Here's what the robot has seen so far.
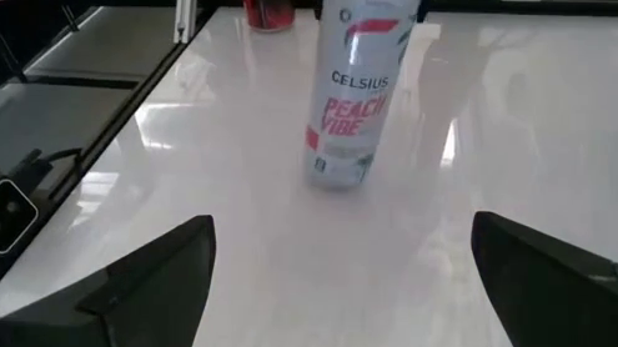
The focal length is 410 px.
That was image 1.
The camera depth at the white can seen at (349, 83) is 9.9 inches.
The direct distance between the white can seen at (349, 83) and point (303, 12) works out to 13.9 inches.
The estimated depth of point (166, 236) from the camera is 3.5 inches.
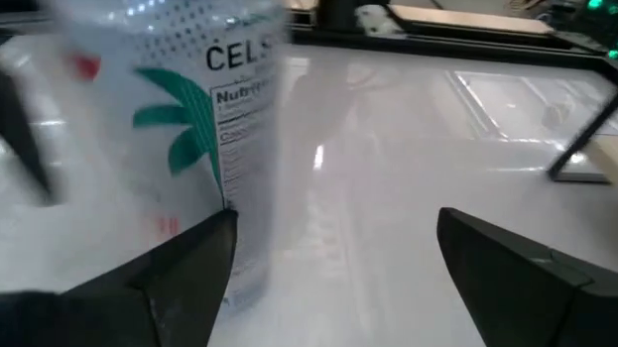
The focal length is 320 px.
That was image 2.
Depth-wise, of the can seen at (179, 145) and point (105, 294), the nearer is point (105, 294).
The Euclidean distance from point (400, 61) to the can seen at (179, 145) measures 14.2 inches.
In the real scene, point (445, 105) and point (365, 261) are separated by 8.4 inches, point to point.
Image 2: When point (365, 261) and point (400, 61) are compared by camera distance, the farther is point (400, 61).
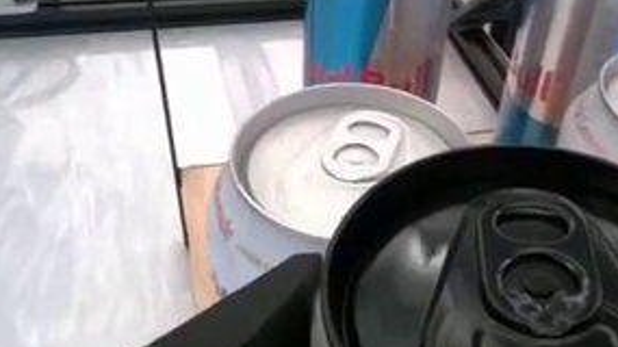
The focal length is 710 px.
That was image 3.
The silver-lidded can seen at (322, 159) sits 6.2 inches from the camera.
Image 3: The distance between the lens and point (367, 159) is 6.2 inches.
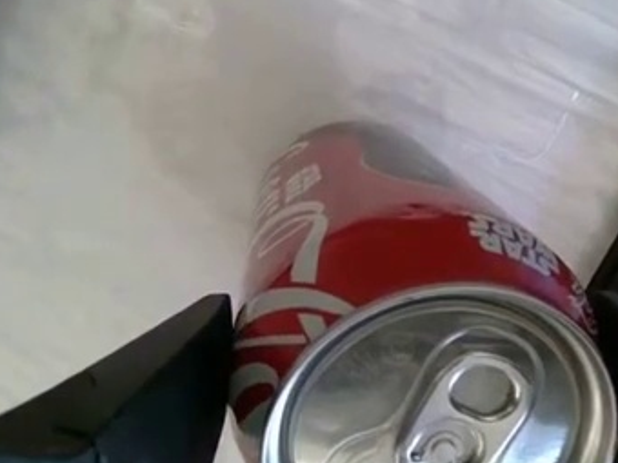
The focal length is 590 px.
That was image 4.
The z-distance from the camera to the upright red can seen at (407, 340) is 3.3 inches.
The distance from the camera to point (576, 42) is 6.9 inches.
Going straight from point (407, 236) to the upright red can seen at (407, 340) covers 0.6 inches.
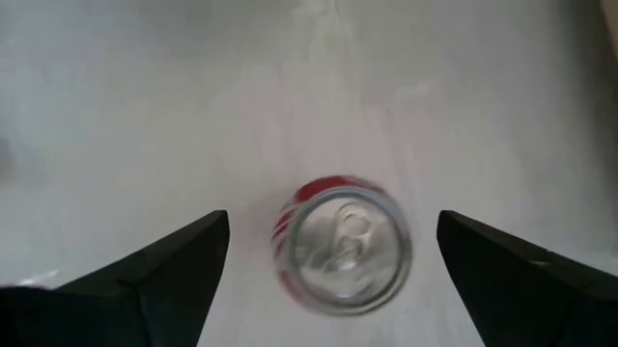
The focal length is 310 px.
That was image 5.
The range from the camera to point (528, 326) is 2.7 inches.
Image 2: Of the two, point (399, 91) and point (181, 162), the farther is point (399, 91).
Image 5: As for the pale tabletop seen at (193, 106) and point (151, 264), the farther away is the pale tabletop seen at (193, 106).
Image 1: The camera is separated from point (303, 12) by 22.1 inches.
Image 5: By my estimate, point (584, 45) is 10.6 inches from the camera.
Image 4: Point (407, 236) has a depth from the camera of 3.5 inches.
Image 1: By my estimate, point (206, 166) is 14.1 inches from the camera.
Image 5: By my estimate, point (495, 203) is 10.0 inches from the camera.
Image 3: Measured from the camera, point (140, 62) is 19.4 inches away.
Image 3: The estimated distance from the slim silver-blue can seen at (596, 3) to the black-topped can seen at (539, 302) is 6.7 inches.
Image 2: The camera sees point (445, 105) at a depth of 13.1 inches.
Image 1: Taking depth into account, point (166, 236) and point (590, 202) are 12.9 inches apart.
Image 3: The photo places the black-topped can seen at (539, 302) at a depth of 3.4 inches.
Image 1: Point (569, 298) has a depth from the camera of 2.9 inches.
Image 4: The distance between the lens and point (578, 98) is 7.1 inches.
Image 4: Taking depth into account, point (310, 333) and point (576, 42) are 5.6 inches apart.
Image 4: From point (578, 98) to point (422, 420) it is 5.4 inches.
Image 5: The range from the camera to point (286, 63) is 10.1 inches.
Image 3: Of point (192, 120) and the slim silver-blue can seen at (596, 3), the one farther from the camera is point (192, 120).
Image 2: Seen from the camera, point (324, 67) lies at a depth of 14.2 inches.
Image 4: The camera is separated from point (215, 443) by 3.7 inches.
